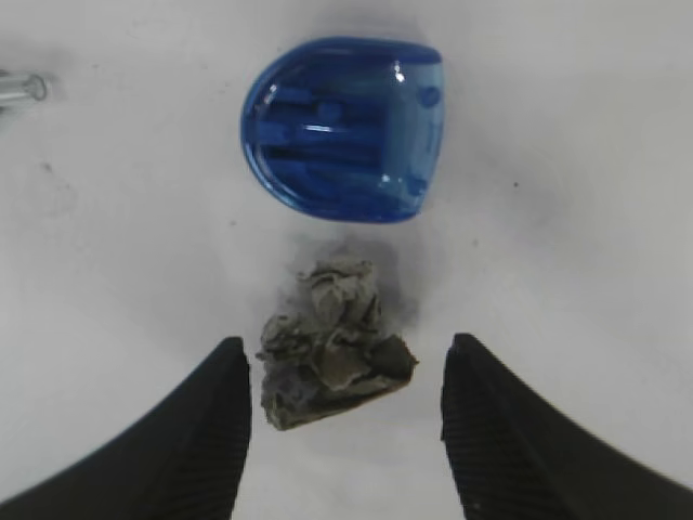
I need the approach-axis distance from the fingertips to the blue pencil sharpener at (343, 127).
0.7 cm
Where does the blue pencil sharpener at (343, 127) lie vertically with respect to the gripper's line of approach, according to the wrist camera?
up by 5.0 cm
